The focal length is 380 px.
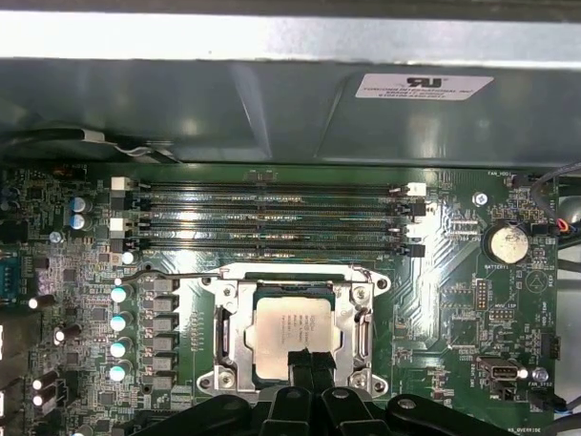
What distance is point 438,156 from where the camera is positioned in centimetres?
18.3

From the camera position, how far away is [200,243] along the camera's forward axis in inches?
8.07

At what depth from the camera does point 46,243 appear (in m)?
0.205

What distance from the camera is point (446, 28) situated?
5.6 centimetres

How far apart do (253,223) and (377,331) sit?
90mm

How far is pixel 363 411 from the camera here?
10.3 centimetres

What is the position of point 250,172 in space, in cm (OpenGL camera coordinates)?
(-2.2, 2.5, -20.6)

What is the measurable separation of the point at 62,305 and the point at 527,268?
0.843 ft

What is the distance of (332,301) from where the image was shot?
0.198 metres

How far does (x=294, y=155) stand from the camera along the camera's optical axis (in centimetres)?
19.0

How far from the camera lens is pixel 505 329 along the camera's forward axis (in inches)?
8.10

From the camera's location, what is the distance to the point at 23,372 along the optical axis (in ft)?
0.656

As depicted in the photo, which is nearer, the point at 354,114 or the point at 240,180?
the point at 354,114

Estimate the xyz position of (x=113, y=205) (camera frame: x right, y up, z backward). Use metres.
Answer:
(-0.089, 0.006, -0.187)

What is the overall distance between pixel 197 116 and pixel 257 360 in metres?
0.130

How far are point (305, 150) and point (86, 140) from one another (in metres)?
0.095

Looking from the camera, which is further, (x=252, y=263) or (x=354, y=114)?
(x=252, y=263)

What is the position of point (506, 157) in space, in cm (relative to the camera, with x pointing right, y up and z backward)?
(10.5, 2.9, -18.3)

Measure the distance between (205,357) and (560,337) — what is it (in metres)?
0.206

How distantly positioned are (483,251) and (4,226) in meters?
0.253
